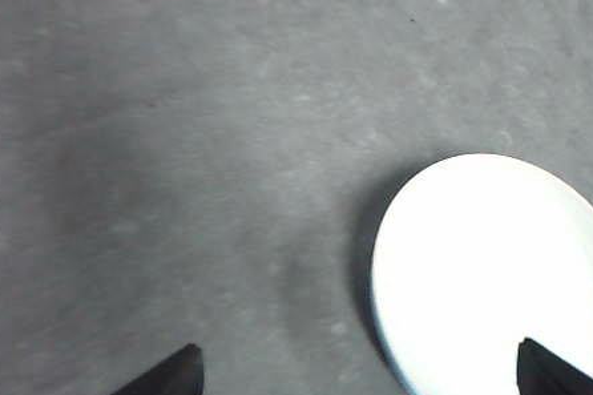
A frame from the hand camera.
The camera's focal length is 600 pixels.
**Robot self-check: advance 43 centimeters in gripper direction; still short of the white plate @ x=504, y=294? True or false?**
False

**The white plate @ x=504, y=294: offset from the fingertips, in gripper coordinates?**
It's 98 millimeters to the right, 130 millimeters down and 271 millimeters forward.

